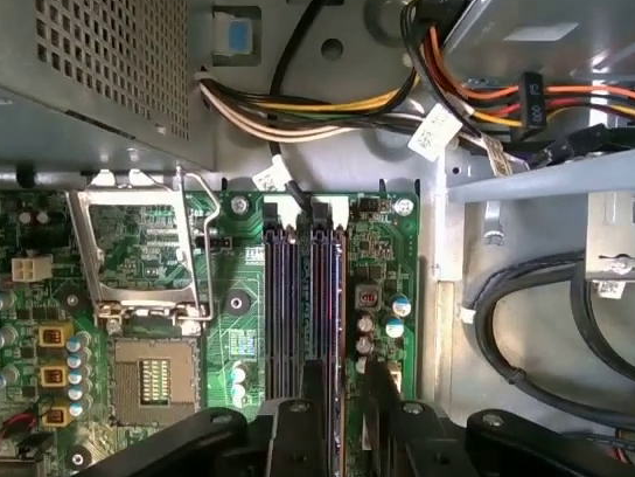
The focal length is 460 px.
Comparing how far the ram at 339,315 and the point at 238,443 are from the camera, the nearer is the point at 238,443.
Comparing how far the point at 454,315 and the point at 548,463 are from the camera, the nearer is the point at 548,463.
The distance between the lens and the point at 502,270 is 21.6cm.
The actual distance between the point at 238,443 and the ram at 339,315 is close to 9.6cm.
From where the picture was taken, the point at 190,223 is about 19.6cm away.
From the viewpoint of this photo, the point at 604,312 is 22.1cm away.
